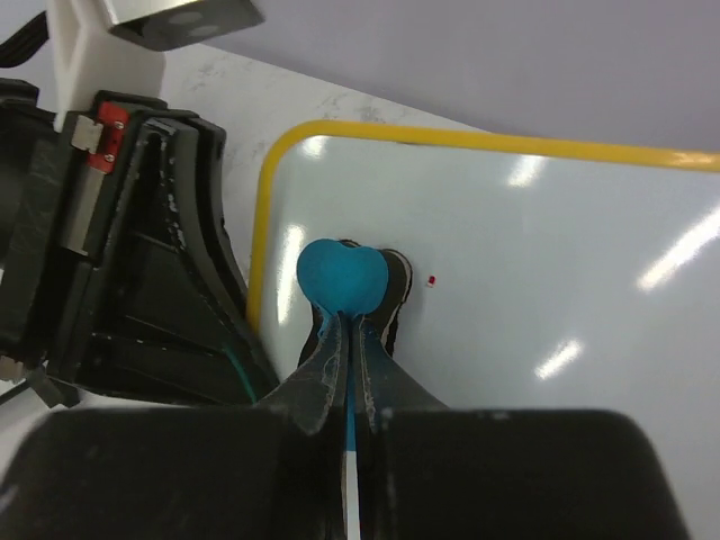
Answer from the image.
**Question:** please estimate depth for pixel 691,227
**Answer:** about 13.9 centimetres

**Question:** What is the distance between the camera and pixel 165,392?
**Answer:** about 16.8 centimetres

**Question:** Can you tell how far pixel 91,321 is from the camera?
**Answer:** about 14.8 centimetres

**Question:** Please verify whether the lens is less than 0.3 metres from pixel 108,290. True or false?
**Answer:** true

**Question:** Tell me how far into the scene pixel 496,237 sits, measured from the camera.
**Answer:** about 15.7 centimetres

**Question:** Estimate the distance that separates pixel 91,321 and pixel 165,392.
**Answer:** about 4.0 centimetres

